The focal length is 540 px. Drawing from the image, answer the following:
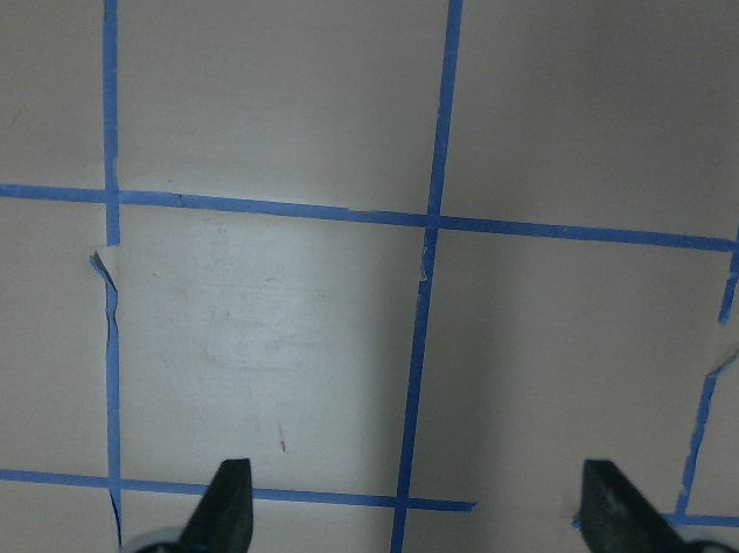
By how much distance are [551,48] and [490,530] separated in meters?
0.396

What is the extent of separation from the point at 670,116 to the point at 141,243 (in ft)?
1.348

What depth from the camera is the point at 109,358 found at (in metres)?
0.436

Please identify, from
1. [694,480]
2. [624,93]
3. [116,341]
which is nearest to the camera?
[624,93]

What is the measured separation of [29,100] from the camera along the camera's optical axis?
0.395 metres

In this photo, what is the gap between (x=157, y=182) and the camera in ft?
1.337

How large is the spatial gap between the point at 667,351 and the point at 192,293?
1.262 feet

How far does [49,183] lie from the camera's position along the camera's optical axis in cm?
40.7

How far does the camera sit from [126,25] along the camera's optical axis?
1.262 ft

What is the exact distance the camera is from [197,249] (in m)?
0.418

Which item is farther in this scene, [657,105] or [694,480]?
[694,480]

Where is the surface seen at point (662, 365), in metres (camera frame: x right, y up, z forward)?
(0.240, -0.073, 0.440)

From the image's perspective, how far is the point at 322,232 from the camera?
1.365 feet

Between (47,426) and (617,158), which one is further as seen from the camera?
(47,426)

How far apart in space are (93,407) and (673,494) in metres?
0.495

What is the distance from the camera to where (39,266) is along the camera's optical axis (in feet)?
1.378

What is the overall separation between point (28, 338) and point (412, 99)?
1.164ft

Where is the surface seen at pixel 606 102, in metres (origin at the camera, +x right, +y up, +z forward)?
(0.175, 0.129, 0.398)

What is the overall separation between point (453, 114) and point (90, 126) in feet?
0.880

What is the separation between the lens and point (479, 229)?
1.366ft

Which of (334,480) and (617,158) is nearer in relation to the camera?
(617,158)

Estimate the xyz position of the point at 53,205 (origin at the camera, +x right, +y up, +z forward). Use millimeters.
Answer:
(-240, 54, 410)

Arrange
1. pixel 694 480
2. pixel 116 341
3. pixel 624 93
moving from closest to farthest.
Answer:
1. pixel 624 93
2. pixel 116 341
3. pixel 694 480
